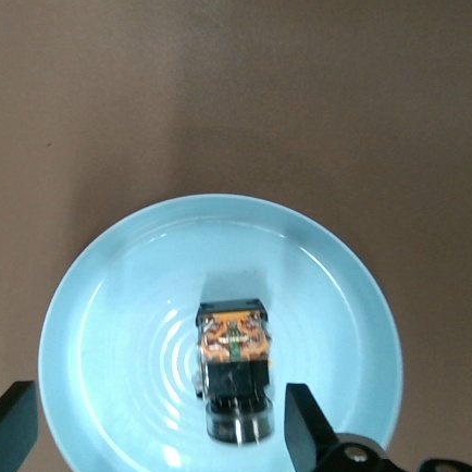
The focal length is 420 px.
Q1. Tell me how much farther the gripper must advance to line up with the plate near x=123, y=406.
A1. Roughly 6 cm ahead of the tips.

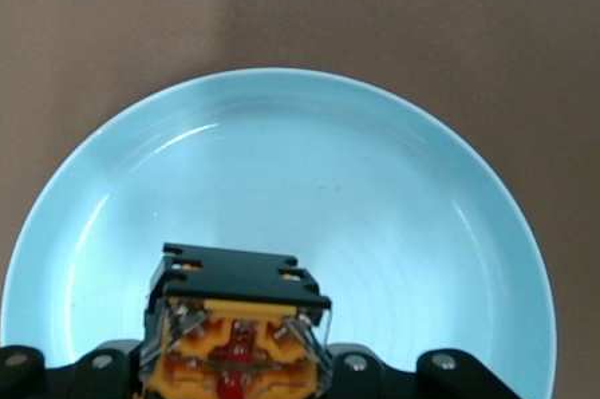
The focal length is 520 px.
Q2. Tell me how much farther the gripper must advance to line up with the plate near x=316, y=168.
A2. Roughly 2 cm ahead of the tips.

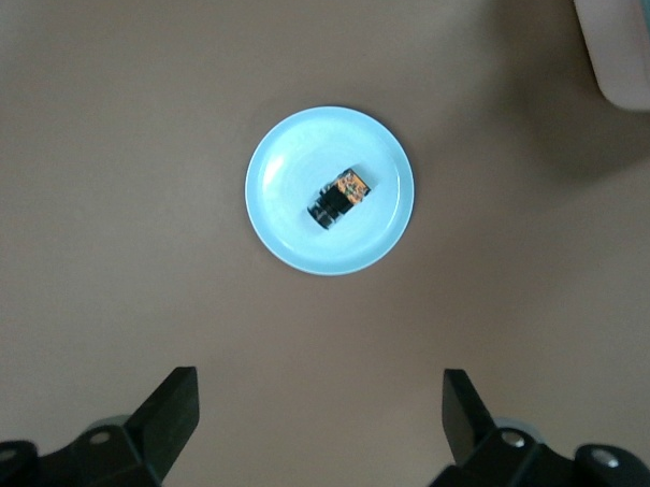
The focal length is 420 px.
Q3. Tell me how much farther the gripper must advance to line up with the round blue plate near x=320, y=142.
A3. Roughly 30 cm ahead of the tips.

